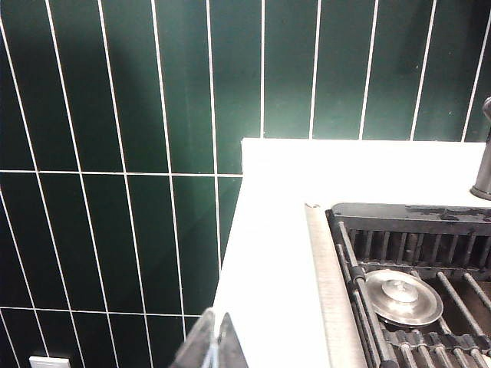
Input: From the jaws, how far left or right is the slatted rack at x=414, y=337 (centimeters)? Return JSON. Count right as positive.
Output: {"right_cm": 16}
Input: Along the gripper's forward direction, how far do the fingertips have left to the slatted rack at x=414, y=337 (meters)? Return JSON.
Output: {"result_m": 0.16}
